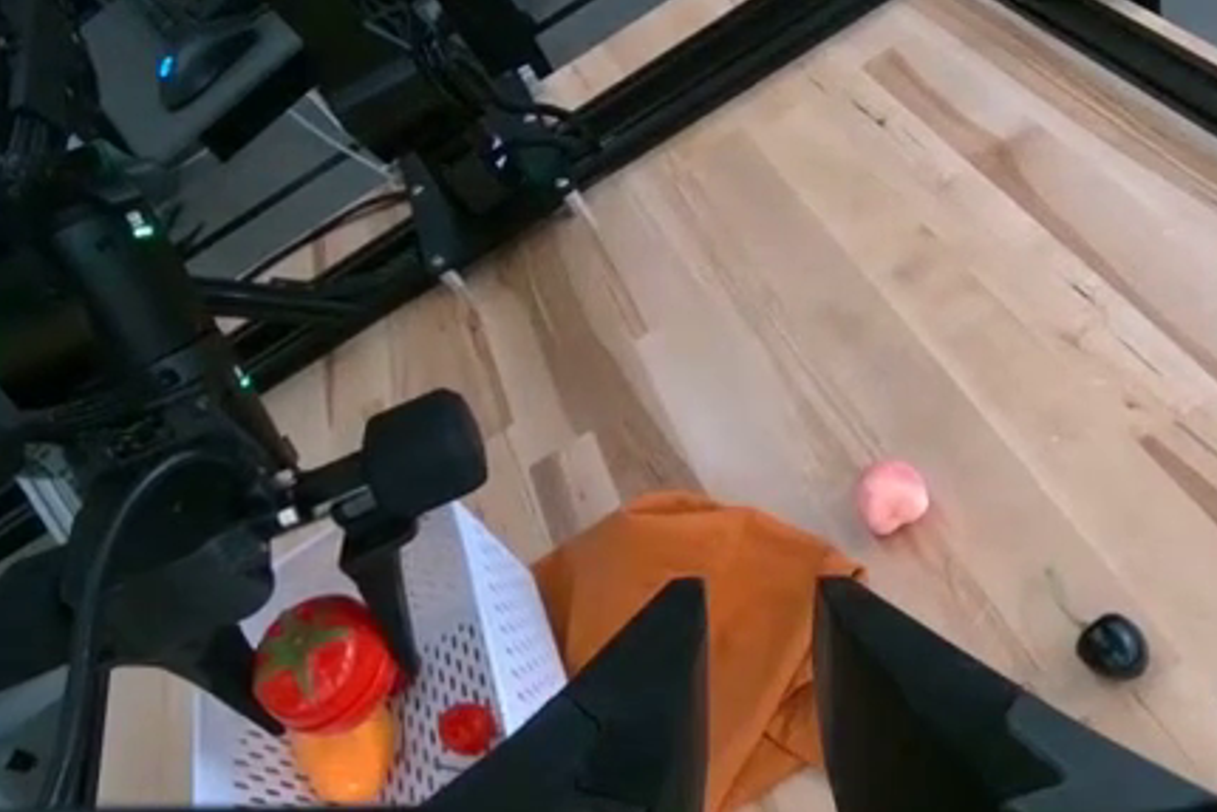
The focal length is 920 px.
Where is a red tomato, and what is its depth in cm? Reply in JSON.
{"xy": [468, 722], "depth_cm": 42.2}
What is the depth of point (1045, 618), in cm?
37.1
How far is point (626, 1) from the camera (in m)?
2.654
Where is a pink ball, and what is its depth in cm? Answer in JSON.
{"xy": [895, 493], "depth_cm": 40.9}
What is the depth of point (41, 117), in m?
0.249
